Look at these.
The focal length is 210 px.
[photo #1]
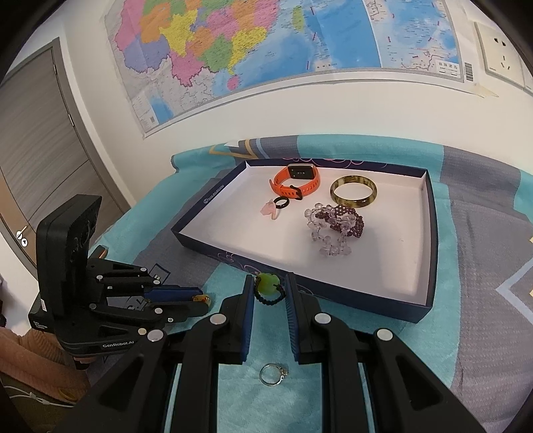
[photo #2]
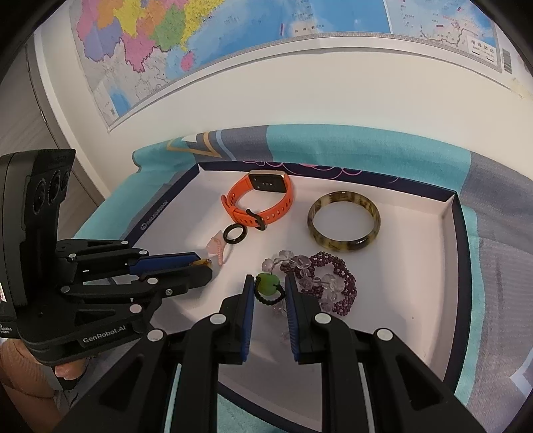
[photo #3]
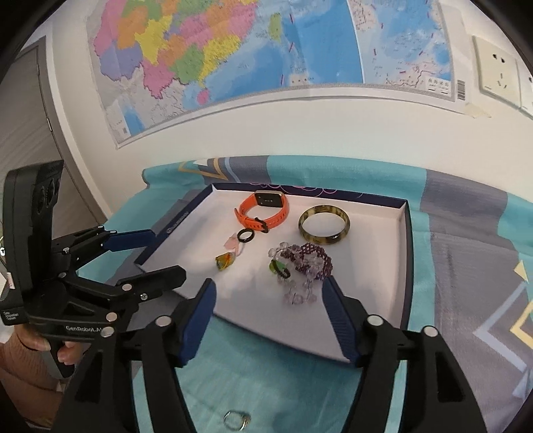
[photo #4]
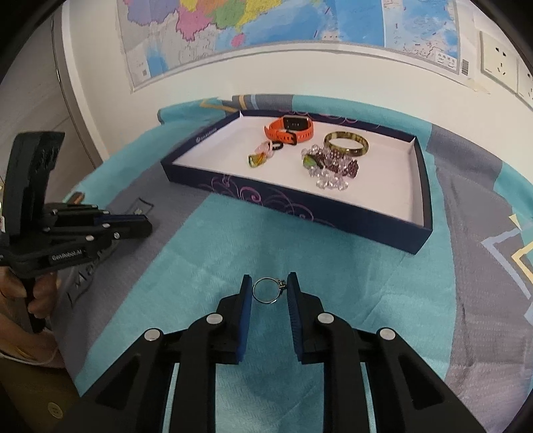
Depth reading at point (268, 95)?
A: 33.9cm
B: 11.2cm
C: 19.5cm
A
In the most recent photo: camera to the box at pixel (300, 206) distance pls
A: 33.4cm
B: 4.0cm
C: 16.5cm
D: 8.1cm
C
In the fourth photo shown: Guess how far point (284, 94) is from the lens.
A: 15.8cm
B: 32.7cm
B
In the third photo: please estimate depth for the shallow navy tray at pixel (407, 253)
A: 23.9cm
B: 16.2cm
B
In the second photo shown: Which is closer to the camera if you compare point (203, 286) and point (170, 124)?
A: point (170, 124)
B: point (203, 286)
B
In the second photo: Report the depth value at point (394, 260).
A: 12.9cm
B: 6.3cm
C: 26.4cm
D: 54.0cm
A
